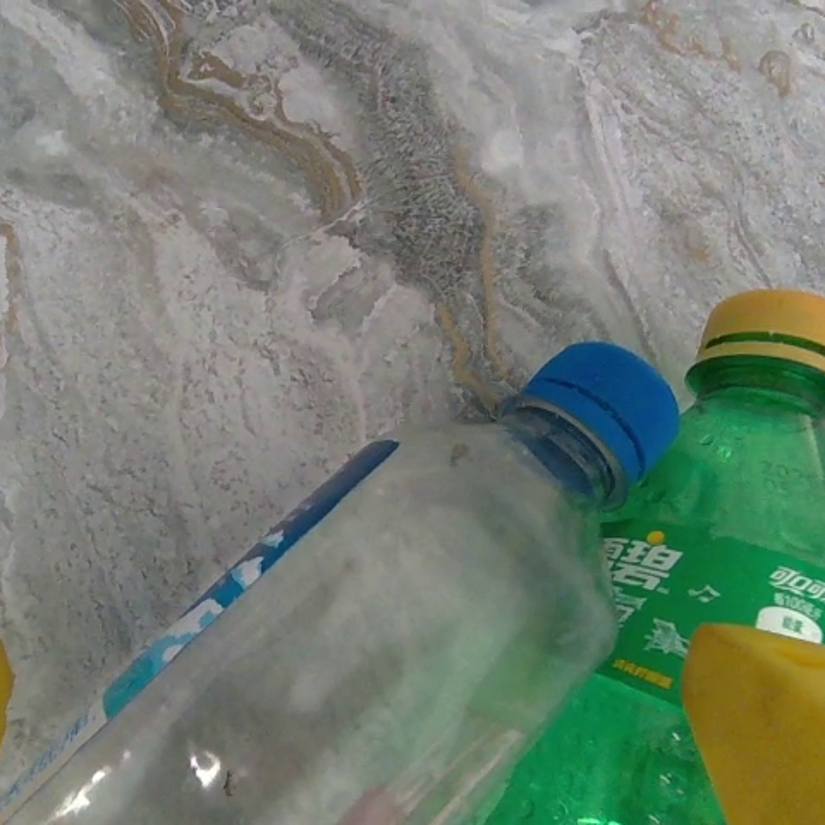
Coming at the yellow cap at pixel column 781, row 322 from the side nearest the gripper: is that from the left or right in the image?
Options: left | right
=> left
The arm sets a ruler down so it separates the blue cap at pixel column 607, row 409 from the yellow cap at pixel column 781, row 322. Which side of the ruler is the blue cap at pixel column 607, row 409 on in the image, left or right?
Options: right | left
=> left
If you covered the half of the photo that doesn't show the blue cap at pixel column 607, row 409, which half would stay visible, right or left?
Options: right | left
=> right
